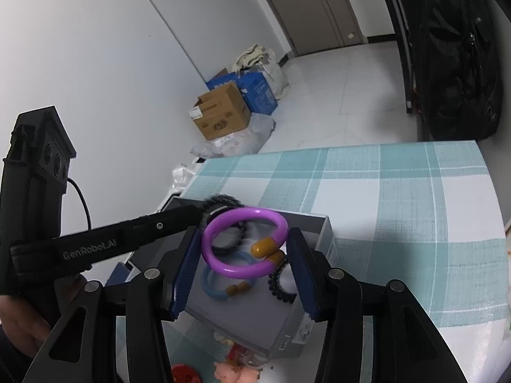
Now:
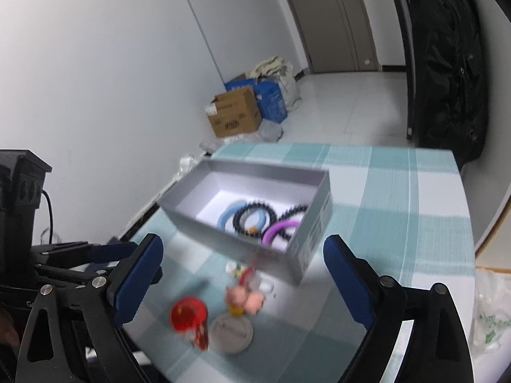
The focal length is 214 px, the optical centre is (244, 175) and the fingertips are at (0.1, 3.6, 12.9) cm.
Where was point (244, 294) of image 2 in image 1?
[234, 374]
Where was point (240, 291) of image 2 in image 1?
[229, 372]
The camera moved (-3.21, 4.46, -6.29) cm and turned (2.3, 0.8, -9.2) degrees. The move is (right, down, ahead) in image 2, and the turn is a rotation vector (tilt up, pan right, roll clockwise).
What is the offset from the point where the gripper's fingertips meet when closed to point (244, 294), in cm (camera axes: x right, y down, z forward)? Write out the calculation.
In image 1: (234, 374)
Lens distortion: too large to triangulate
Estimated depth ≈ 16.4 cm
Right of the camera ≈ 0.0 cm
Down from the camera ≈ 10.2 cm
From the fingertips = (right, down, depth) - fingertips = (0.0, 10.2, 16.4) - (0.1, 3.6, 12.9) = (-0.1, 6.6, 3.5) cm
Is that point where the fingertips would close? no
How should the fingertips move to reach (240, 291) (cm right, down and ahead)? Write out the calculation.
In image 1: (229, 372)
Lens distortion: too large to triangulate
Estimated depth ≈ 16.6 cm
Right of the camera ≈ -0.4 cm
Down from the camera ≈ 10.0 cm
From the fingertips = (right, down, depth) - fingertips = (-0.4, 10.0, 16.6) - (0.1, 3.6, 12.9) = (-0.5, 6.4, 3.7) cm
Is that point where the fingertips would close? no
